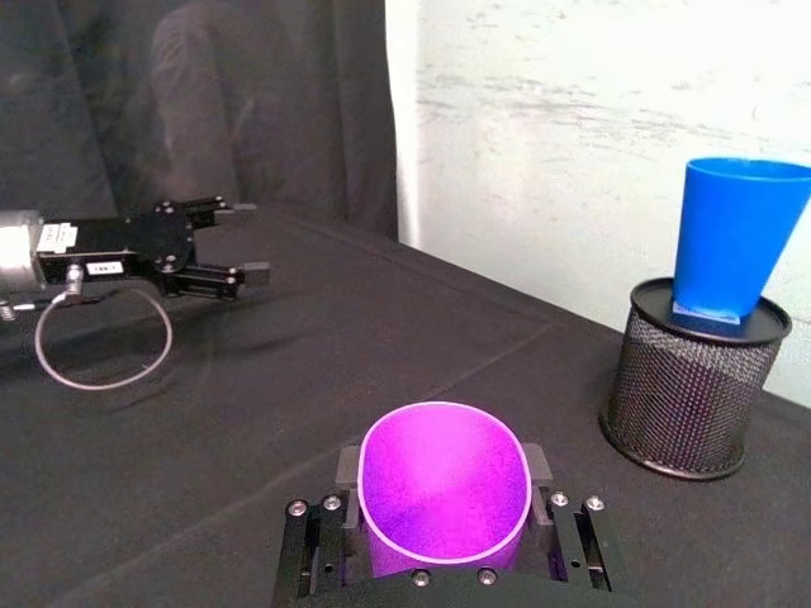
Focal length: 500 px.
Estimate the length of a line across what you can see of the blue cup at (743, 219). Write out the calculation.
Real size ~ 9.6 cm
Edge pixels: (733, 319), (750, 159)
Size in pixels = sqrt((750 - 733)**2 + (319 - 159)**2) = 161 px
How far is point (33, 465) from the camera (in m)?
0.316
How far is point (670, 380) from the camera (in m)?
0.281
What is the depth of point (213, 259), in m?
0.640
